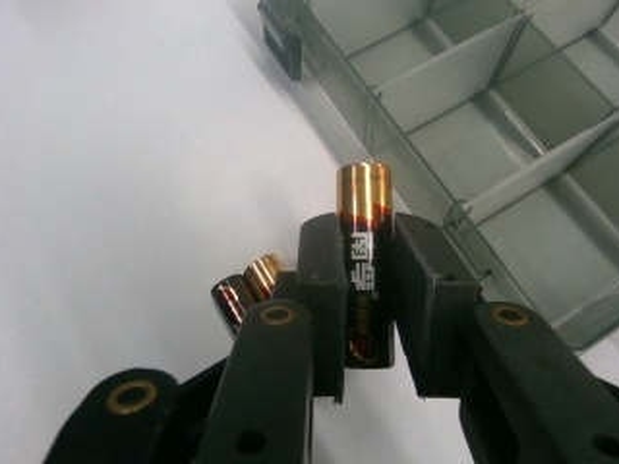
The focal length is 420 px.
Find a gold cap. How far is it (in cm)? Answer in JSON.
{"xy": [364, 184], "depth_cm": 10.2}
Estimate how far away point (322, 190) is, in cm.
17.7
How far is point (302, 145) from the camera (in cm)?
18.4
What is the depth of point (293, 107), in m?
0.190
